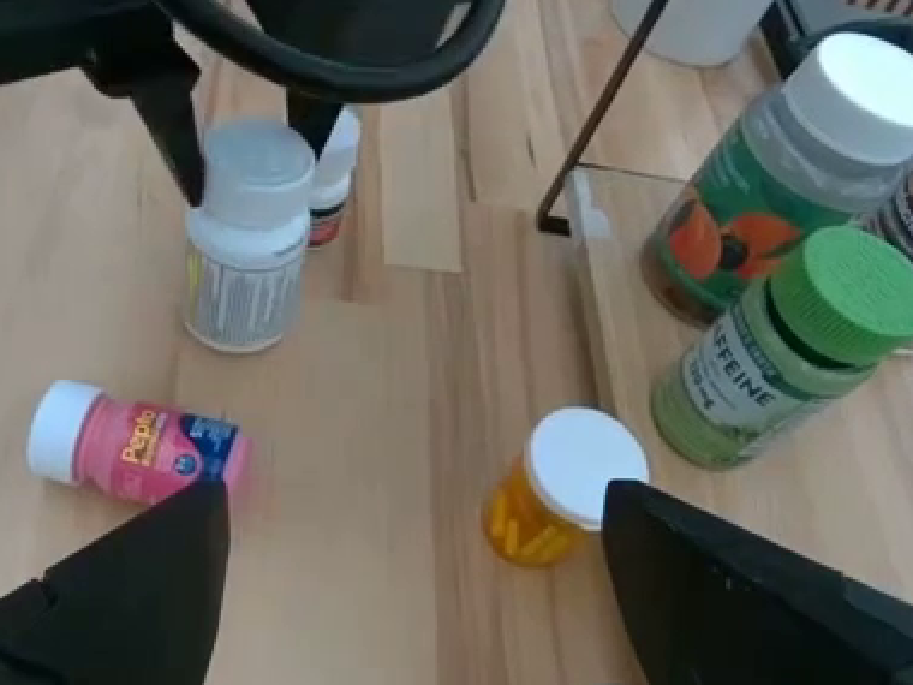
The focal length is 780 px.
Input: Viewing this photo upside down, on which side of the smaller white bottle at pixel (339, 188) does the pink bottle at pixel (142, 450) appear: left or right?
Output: Right.
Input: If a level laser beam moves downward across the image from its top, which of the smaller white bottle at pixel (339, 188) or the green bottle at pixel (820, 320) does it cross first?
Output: The smaller white bottle.
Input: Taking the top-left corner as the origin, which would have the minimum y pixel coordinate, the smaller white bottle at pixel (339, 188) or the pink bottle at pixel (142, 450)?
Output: The smaller white bottle.
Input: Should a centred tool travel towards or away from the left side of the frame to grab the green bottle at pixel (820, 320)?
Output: Away from.
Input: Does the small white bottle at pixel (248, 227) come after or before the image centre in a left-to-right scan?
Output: Before.
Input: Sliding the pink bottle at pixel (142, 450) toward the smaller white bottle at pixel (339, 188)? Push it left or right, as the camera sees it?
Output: Right.
